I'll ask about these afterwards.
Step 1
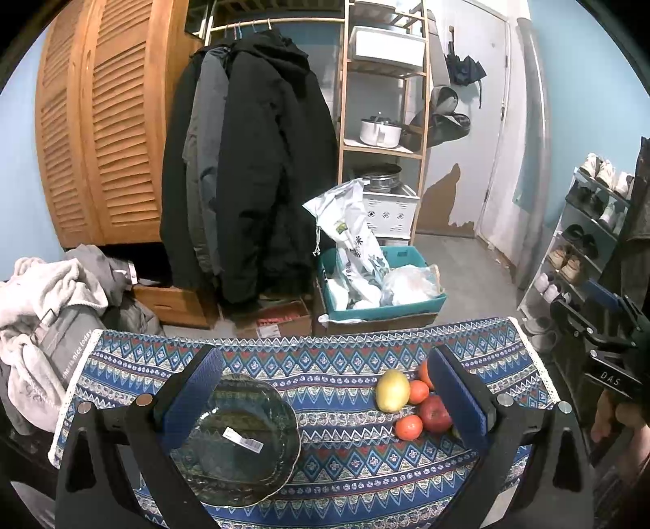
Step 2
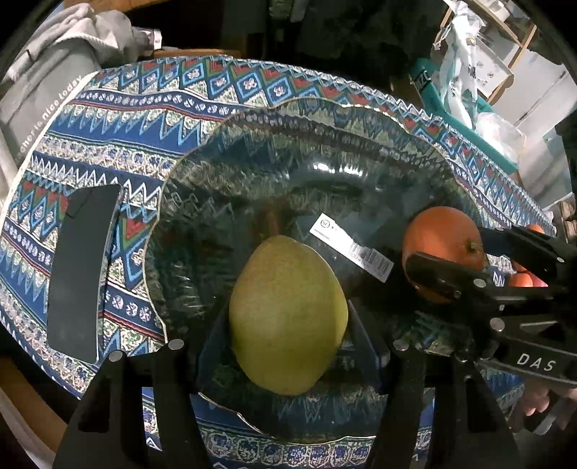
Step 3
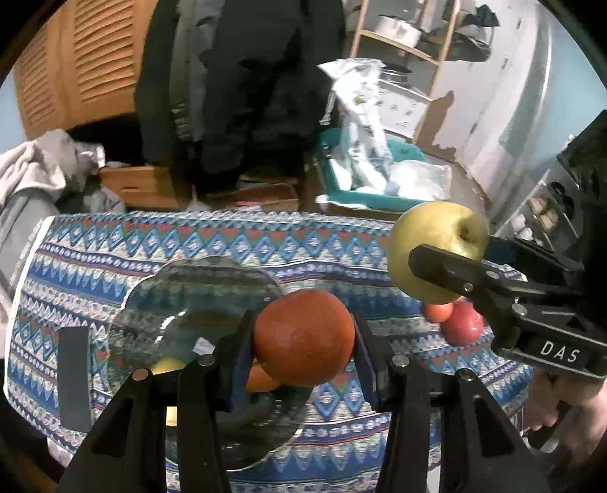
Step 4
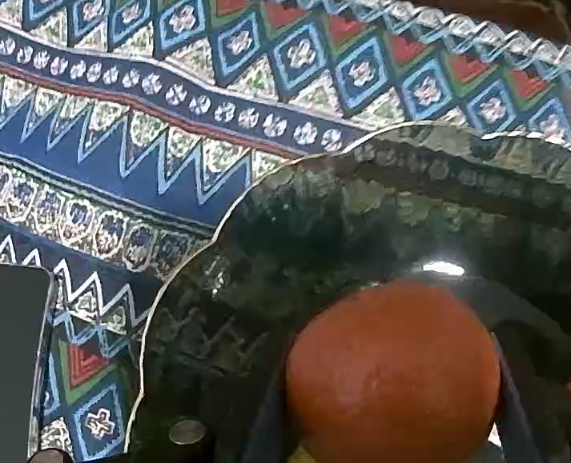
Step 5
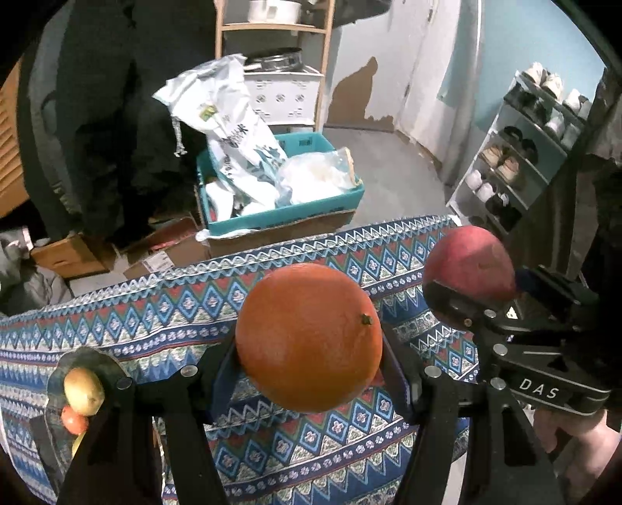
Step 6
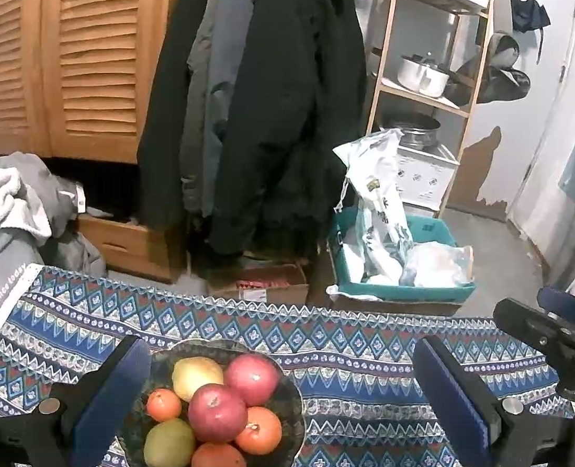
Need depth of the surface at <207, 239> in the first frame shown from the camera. about 605 millimetres
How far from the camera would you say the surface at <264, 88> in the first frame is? about 470 millimetres
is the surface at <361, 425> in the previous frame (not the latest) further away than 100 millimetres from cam yes
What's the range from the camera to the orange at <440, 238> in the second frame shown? about 106 millimetres
